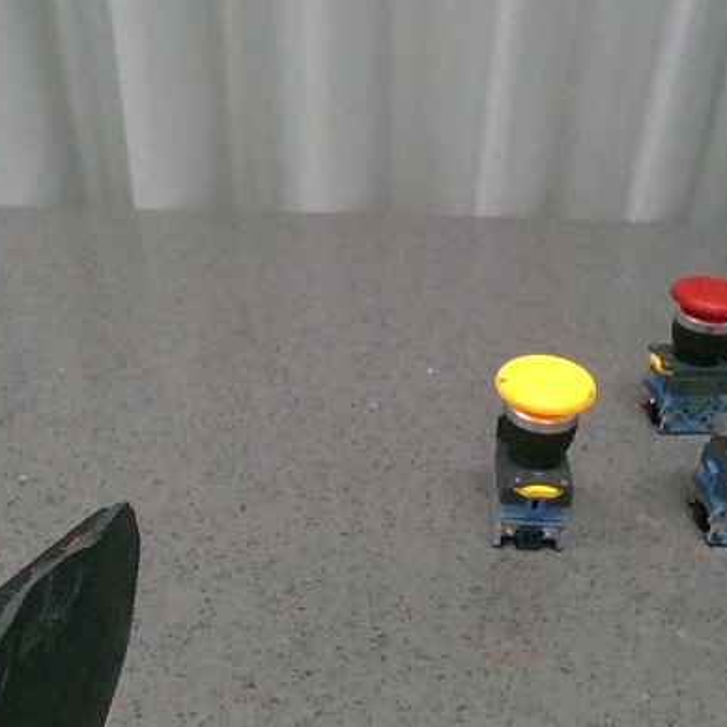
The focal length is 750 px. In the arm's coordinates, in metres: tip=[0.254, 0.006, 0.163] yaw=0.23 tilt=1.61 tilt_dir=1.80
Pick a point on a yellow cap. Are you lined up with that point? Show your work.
Yellow cap: pixel (542, 385)
Where the gripper would land if lowered straight down: below the image
Gap right in the image ≈ 0.061 m
Gap up in the image ≈ 0.172 m
Image right, in the arm's axes = (cos(yaw), sin(yaw)) = (cos(0.23), sin(0.23)) = (0.974, 0.228)
Image up, in the arm's axes = (-sin(yaw), cos(yaw)) = (-0.228, 0.974)
Move = gap right * image right + gap up * image up = 0.061 * (0.974, 0.228) + 0.172 * (-0.228, 0.974) = (0.020, 0.181) m
Goal = tip + move = (0.254, 0.006) + (0.020, 0.181) = (0.274, 0.187) m
Distance to move = sqrt(0.020^2 + 0.181^2) = 0.182 m
Lined up (within 0.02 m)? 0.182 >= 0.02, so no
